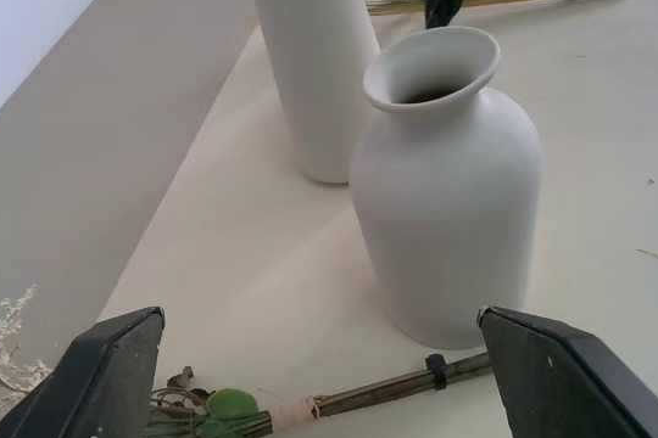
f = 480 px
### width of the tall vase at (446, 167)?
I'd estimate 7.4 cm.

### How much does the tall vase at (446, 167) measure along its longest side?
It comes to about 14.7 cm.

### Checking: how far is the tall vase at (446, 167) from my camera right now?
Its depth is about 17.3 cm.

